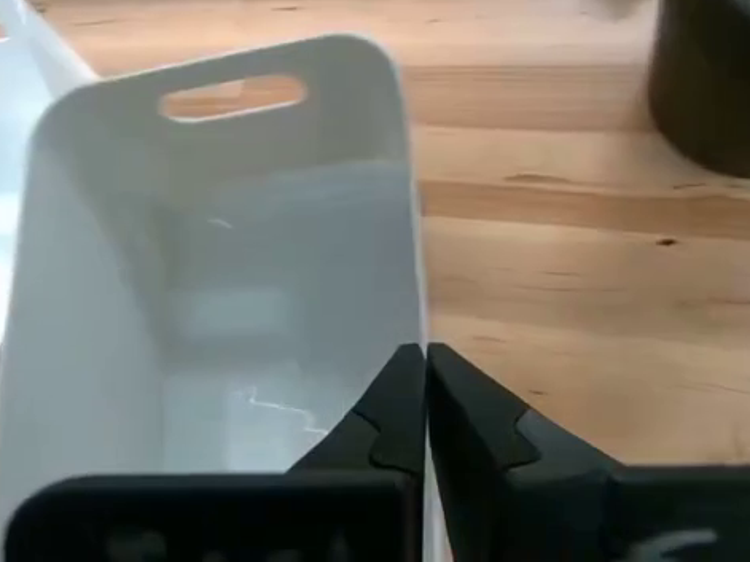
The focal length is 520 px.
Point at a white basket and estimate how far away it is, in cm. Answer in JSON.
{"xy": [217, 308], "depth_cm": 24.7}
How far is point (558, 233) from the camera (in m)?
0.227
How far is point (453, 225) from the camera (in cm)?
23.7
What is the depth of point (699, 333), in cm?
20.6
